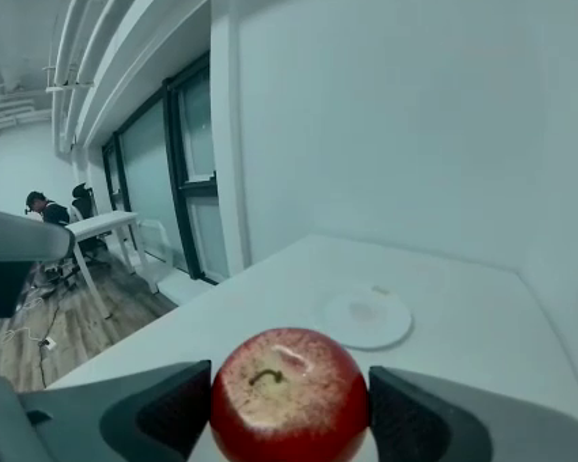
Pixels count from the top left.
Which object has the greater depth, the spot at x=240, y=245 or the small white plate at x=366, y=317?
The spot at x=240, y=245

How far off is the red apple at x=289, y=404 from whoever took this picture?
~5.6 cm

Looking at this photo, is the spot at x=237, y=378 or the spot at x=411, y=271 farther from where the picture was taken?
The spot at x=411, y=271

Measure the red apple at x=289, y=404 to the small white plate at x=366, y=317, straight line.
~23.3 cm

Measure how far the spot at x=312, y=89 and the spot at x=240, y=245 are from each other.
~63.7 cm

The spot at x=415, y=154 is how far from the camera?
~45.8 cm

